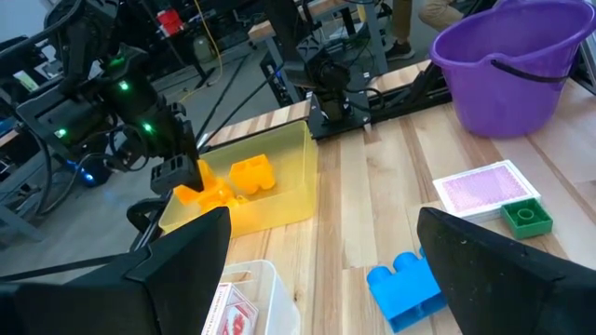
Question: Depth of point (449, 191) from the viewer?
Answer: 0.37 meters

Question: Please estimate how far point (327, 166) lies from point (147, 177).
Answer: 2.82 meters

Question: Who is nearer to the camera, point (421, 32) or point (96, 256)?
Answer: Point (96, 256)

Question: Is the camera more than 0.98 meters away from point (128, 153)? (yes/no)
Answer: No

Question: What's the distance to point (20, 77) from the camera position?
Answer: 3.36 meters

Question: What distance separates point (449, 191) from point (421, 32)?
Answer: 2.67 meters

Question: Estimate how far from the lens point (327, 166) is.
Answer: 0.53 meters

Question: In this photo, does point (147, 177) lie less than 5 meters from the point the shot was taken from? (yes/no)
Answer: Yes

